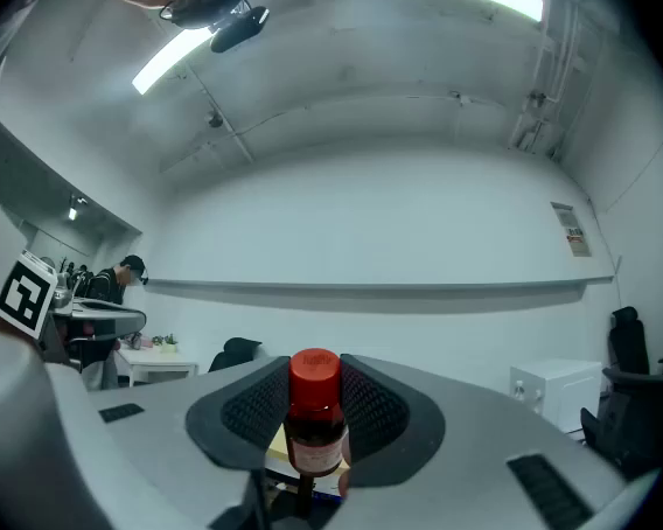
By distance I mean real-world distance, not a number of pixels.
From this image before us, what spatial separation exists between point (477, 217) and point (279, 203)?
163.8 centimetres

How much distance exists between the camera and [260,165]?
1903 millimetres

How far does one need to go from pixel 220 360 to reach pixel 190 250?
3.931 ft

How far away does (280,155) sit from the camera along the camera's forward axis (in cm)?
190.0

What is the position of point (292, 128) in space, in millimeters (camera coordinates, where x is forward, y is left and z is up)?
(1631, 404, 1504)

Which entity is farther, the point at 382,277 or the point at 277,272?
the point at 277,272

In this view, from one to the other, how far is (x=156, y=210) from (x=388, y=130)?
3.436m

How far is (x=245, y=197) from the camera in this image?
66.01 inches

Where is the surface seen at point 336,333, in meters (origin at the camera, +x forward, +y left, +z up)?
(1.132, -0.039, -0.457)

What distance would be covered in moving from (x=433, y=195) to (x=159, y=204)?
11.991 feet

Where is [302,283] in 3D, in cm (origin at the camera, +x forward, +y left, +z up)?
(114.6, 18.9, -12.0)

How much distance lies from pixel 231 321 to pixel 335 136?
2147mm

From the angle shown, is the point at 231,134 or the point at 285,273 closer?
the point at 285,273

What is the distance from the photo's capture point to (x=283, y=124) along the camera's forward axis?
5.163 ft

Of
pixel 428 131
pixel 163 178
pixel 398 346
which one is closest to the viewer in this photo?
pixel 398 346

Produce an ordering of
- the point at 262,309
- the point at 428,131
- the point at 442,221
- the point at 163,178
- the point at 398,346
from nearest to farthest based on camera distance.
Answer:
the point at 398,346 < the point at 442,221 < the point at 262,309 < the point at 428,131 < the point at 163,178

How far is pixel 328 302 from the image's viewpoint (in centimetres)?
122.9

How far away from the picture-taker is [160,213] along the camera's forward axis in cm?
203.9

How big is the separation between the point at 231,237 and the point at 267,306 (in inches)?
29.08

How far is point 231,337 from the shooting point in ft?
3.843

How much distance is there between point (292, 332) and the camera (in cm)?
118.6

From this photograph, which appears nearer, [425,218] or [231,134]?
[425,218]

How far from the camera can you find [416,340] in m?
1.021
